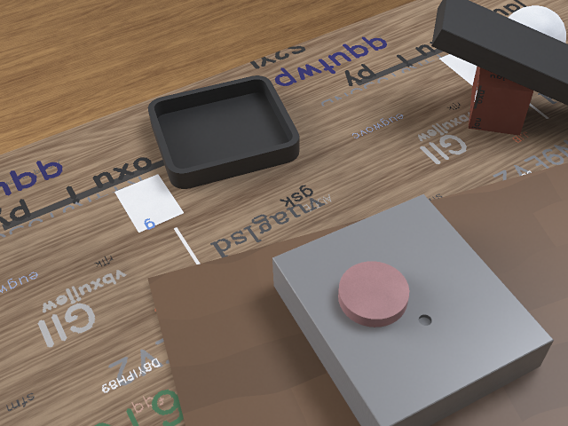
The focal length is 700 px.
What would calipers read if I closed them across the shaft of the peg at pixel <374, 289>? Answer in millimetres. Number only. 43
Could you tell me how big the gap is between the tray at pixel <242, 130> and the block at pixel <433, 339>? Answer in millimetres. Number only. 103
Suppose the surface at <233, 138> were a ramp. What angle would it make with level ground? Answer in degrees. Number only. 0
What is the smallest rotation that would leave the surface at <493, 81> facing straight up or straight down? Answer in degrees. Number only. 0
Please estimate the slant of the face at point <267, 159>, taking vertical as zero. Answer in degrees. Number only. 0
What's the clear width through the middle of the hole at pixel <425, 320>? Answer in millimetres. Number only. 8
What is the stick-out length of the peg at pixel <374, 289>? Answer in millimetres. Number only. 9
